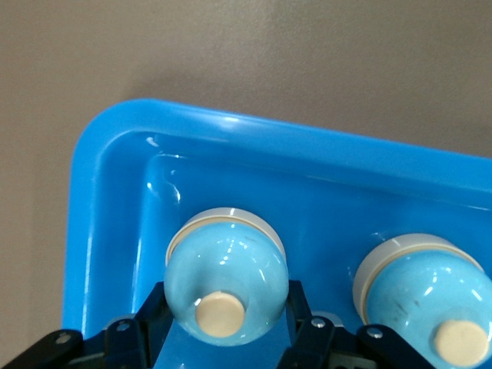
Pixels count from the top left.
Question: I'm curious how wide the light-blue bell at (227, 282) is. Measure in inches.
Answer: 2.2

